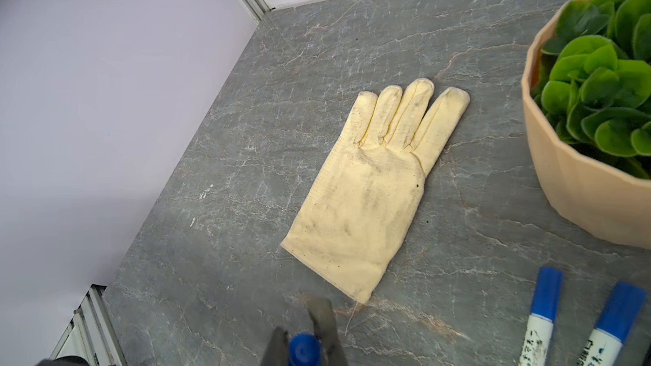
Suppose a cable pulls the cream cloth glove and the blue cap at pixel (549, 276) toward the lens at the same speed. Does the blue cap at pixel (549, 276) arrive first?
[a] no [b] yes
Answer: b
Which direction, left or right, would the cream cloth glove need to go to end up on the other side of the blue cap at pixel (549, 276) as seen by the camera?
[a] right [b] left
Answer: a
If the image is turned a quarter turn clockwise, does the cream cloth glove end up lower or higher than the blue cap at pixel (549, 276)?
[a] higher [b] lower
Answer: a
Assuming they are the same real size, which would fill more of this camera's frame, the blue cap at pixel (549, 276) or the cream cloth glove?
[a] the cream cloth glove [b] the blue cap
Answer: b
